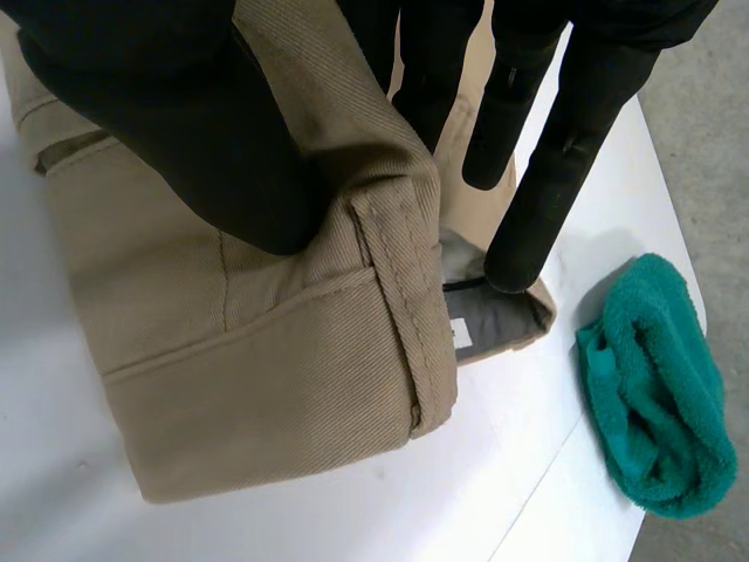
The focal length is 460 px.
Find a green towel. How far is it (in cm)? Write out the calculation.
Pixel: (654, 411)
Edge pixels: (616, 279), (695, 515)
Size in the image = sqrt((695 - 616)**2 + (515 - 279)**2) = 249 px
Physical size ~ 17.7 cm
Distance = focal length * physical size / size in the image = 460 * 17.7 / 249 = 32.7 cm
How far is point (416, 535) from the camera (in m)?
0.227
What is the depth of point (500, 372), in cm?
29.6
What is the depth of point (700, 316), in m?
0.644
